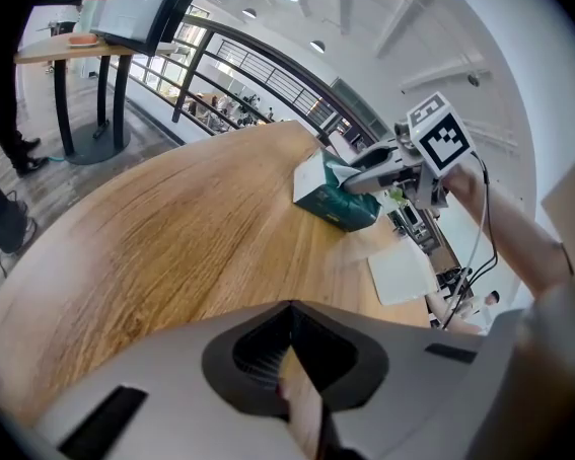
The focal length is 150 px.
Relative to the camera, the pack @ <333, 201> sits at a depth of 23.6 centimetres.
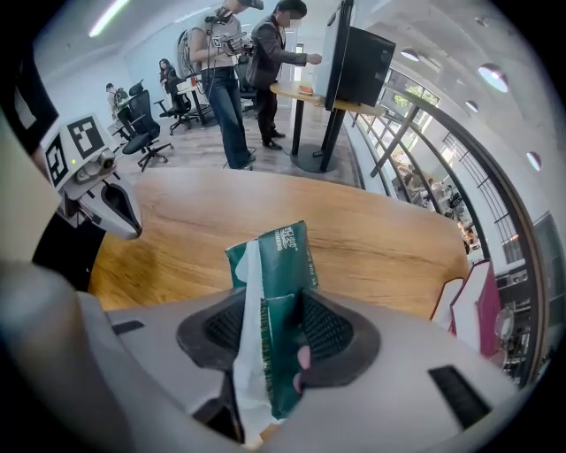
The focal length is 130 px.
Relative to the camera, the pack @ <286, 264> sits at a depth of 9.8 centimetres.
